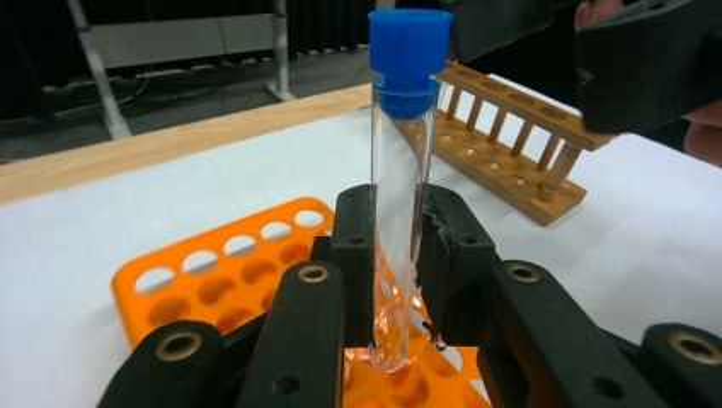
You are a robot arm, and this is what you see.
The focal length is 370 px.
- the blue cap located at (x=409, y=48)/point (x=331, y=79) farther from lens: point (x=331, y=79)
